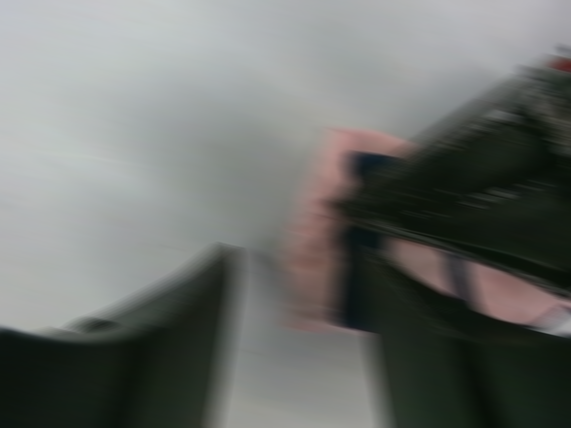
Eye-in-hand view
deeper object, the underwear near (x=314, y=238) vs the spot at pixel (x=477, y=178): the underwear near (x=314, y=238)
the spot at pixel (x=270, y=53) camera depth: 14.4 cm
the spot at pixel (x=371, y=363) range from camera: 20.2 cm
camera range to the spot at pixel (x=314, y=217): 16.1 cm
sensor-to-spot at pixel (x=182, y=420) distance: 8.6 cm
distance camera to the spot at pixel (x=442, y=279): 17.7 cm
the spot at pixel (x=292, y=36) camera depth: 14.4 cm
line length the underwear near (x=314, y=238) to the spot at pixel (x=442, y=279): 6.7 cm
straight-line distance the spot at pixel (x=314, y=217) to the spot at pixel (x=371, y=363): 9.5 cm
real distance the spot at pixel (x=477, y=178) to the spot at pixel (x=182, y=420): 10.8 cm
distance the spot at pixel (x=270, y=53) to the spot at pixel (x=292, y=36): 1.0 cm
